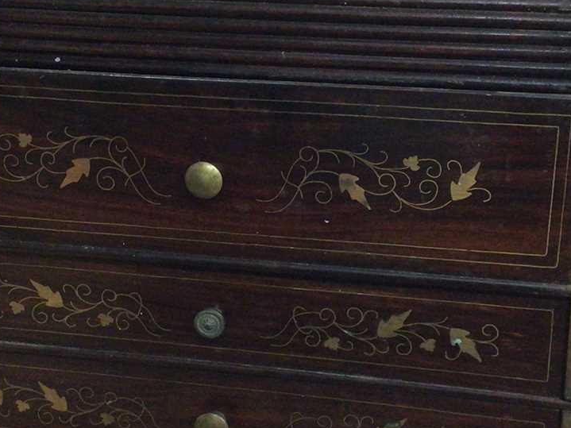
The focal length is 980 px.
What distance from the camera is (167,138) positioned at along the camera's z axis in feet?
3.48

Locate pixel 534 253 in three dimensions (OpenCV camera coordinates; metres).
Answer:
(0.26, 0.04, 1.03)

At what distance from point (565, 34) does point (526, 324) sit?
31cm

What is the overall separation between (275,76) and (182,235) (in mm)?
213

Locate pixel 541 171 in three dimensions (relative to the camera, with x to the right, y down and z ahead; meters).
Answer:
(0.26, -0.04, 1.00)

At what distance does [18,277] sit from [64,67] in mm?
261

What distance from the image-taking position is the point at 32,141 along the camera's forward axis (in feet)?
3.57

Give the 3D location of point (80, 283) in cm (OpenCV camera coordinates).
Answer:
(-24, 8, 114)

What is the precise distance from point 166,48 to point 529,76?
380mm

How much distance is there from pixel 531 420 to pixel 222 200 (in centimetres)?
42

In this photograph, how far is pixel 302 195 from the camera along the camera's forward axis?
41.4 inches

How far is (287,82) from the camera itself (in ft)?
3.32

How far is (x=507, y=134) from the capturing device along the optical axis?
992 millimetres

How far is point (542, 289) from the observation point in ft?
3.37

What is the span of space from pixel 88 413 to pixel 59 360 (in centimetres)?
8

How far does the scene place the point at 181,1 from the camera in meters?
1.04

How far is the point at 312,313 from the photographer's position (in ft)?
3.60

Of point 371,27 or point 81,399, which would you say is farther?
point 81,399

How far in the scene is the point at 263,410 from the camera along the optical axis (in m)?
1.16
